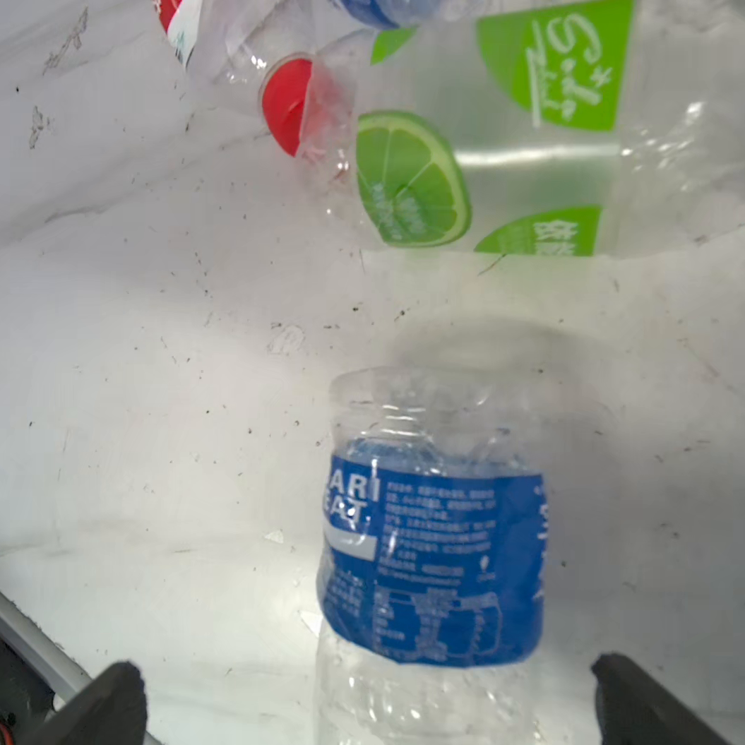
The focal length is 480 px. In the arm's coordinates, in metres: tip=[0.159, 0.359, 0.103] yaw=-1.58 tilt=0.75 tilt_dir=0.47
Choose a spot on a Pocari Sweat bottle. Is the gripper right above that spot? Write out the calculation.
Pocari Sweat bottle: pixel (426, 579)
Spot straight below the gripper: (403, 643)
Offset right in the picture ≈ 0.007 m
Offset up in the picture ≈ 0.015 m
Picture right, in the arm's axes = (cos(yaw), sin(yaw)) = (cos(-1.58), sin(-1.58)) = (-0.009, -1.000)
Picture up, in the arm's axes = (-sin(yaw), cos(yaw)) = (1.000, -0.009)
Move = offset right × picture right + offset up × picture up = 0.007 × (-0.009, -1.000) + 0.015 × (1.000, -0.009) = (0.015, -0.007) m
Target = tip + move = (0.159, 0.359) + (0.015, -0.007) = (0.174, 0.352) m
Length of the move = √(0.015² + (-0.007)²) = 0.017 m
Lined up (within 0.02 m)? 0.017 < 0.02, so yes
